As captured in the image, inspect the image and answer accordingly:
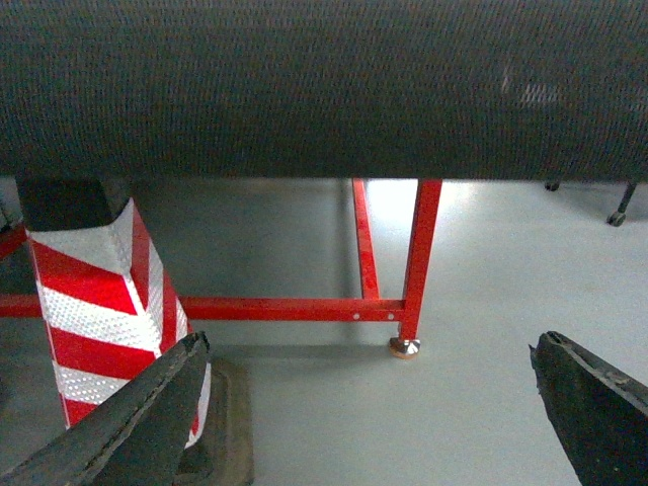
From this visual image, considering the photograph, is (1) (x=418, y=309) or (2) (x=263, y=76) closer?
(2) (x=263, y=76)

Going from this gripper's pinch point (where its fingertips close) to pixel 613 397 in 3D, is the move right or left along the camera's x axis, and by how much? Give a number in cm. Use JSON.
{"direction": "right", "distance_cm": 4.5}

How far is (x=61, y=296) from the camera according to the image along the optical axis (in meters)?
0.539

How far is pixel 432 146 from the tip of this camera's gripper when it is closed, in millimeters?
70

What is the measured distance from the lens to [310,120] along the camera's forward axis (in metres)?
0.126

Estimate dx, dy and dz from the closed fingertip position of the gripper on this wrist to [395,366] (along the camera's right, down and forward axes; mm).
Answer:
(151, 255, 894)

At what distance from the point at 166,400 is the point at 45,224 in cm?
53.2

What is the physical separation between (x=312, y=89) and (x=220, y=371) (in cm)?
92.2

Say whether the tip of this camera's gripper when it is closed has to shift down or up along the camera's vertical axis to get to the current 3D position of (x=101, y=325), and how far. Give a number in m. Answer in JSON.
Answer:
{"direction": "down", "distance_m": 0.079}

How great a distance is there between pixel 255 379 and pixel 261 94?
921 mm

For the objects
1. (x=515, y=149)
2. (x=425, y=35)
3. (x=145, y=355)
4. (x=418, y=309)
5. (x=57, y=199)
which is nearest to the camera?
(x=425, y=35)

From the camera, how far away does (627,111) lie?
0.408ft

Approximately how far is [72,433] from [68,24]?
0.377 ft

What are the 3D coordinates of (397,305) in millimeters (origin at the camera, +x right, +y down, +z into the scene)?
(157, 123, 950)

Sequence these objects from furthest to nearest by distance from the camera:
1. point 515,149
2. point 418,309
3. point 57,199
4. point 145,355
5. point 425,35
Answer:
1. point 418,309
2. point 145,355
3. point 57,199
4. point 515,149
5. point 425,35

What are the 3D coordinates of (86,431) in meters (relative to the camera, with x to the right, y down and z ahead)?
(-0.040, 0.029, 0.067)

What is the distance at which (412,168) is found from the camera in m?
0.145

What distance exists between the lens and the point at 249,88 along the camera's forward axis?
12.1cm

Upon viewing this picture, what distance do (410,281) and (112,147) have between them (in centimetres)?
80.2

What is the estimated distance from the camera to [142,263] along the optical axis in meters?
0.600

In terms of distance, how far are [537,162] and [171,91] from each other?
12.1 cm

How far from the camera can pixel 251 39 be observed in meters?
0.116

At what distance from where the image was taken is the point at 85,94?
0.405ft

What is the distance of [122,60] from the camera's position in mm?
122

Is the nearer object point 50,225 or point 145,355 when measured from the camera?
point 50,225

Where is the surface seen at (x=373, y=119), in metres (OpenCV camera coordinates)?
(0.013, -0.041, 0.126)
